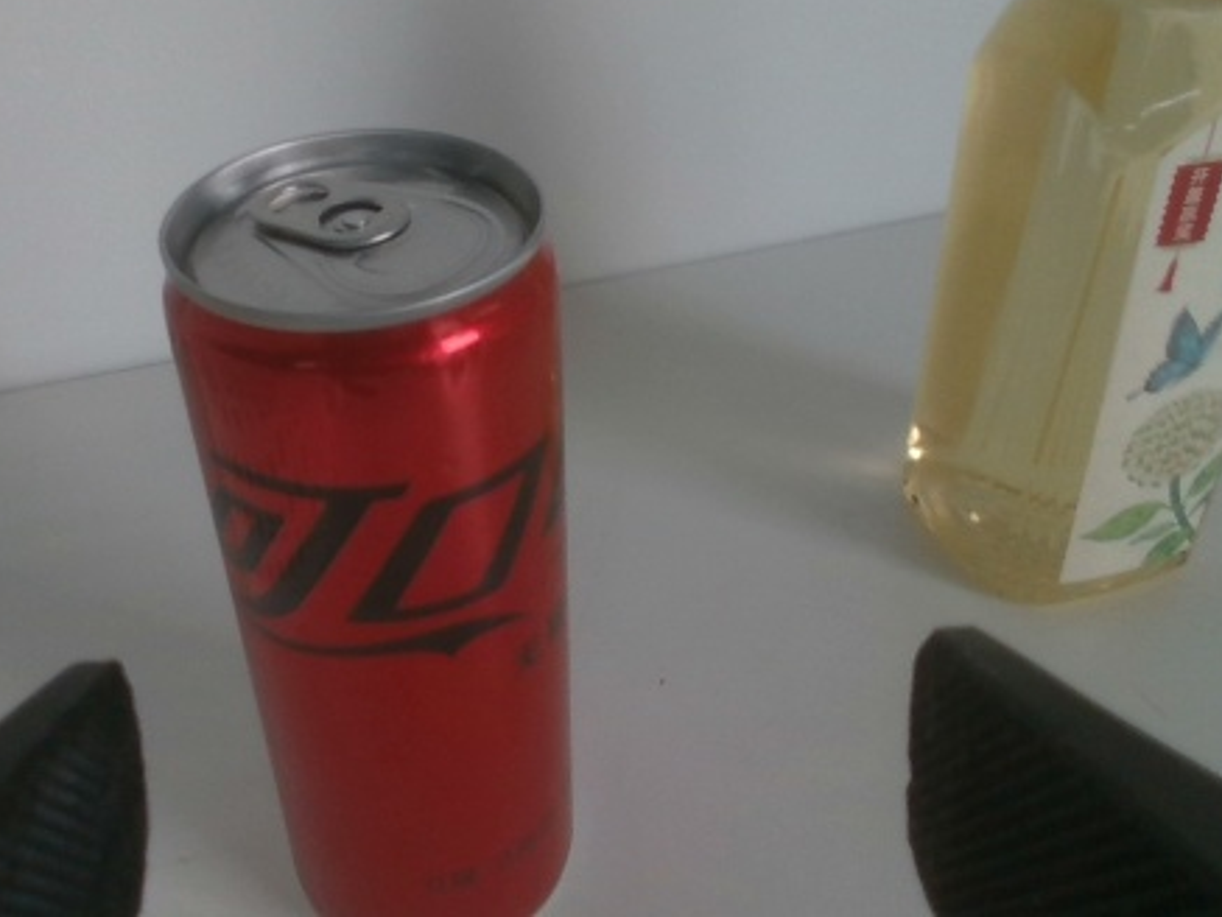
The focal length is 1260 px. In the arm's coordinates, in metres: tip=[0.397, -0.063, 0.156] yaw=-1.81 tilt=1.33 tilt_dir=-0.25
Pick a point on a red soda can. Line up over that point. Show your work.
Red soda can: pixel (376, 515)
Spot straight below the gripper: below the picture
Gap right in the picture ~ -0.020 m
Gap up in the picture ~ 0.052 m
Picture right, in the arm's axes = (cos(yaw), sin(yaw)) = (cos(-1.81), sin(-1.81)) = (-0.237, -0.972)
Picture up, in the arm's axes = (-sin(yaw), cos(yaw)) = (0.972, -0.237)
Move = gap right * picture right + gap up * picture up = -0.020 * (-0.237, -0.972) + 0.052 * (0.972, -0.237) = (0.055, 0.007) m
Target = tip + move = (0.397, -0.063) + (0.055, 0.007) = (0.452, -0.056) m
Length of the move = sqrt(0.055**2 + 0.007**2) = 0.055 m
Lined up before moving (within 0.02 m)? 0.055 >= 0.02, so no
